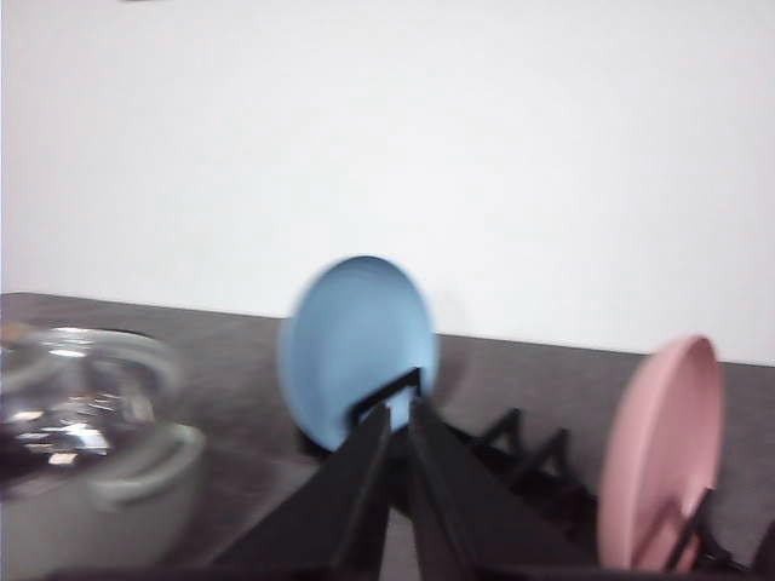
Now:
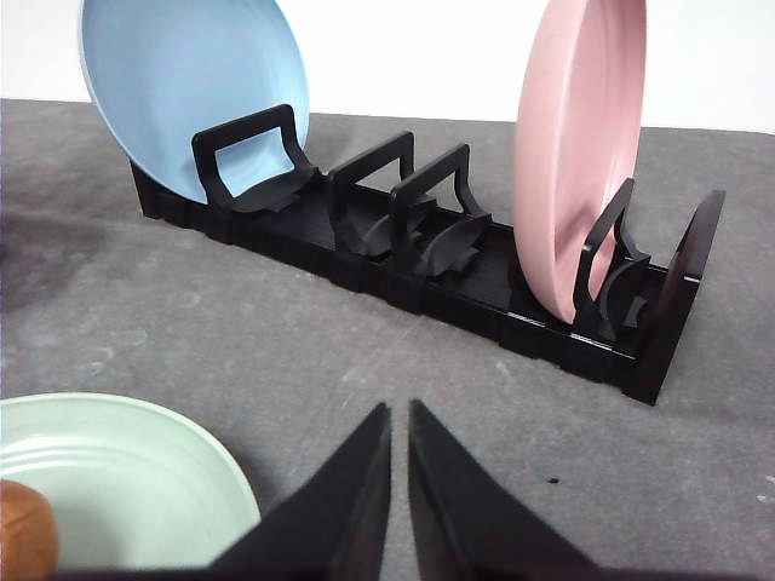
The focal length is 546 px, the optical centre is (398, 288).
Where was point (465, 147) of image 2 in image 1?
[564, 433]
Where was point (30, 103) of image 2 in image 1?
[214, 315]
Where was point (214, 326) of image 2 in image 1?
out of view
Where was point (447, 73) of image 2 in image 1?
[550, 308]
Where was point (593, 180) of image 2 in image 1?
[680, 474]
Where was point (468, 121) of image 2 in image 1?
[569, 348]
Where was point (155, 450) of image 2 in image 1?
out of view
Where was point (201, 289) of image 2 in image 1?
hidden
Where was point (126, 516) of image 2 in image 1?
out of view
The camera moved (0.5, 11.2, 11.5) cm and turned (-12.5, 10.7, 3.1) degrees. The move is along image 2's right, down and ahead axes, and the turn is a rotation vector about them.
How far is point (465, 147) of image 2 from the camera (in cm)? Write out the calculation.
Match in image 1: (564, 433)
Lens distortion: small
Without the rotation = (564, 433) rotated by (12.5, -10.7, -3.1) degrees = (458, 301)
Disparity in y = 301 - 147 = 154 px
Pixels from centre = 301 - 288 = 13 px
Depth = (focal length × move down - pixels from centre × move ahead) / disparity = (546 × 11.2 - 13 × 11.5) / 154 = (6115.2 - 149.5) / 154 = 5965.7 / 154 = 38.7 cm
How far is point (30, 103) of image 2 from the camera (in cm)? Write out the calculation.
Match in image 1: (214, 315)
Lens distortion: small
Without the rotation = (214, 315) rotated by (12.5, -10.7, -3.1) degrees = (87, 206)
Disparity in y = 206 - 103 = 103 px
Pixels from centre = 206 - 288 = -82 px
Depth = (focal length × move down - pixels from centre × move ahead) / disparity = (546 × 11.2 - (-82) × 11.5) / 103 = (6115.2 - (-943)) / 103 = 7058.2 / 103 = 68.5 cm
